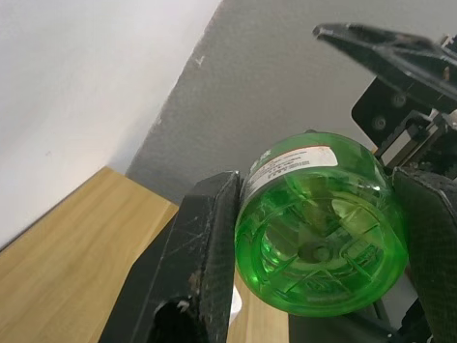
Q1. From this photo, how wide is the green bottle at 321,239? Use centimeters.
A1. 4.0 centimeters

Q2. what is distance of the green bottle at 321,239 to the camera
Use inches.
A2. 3.7 inches

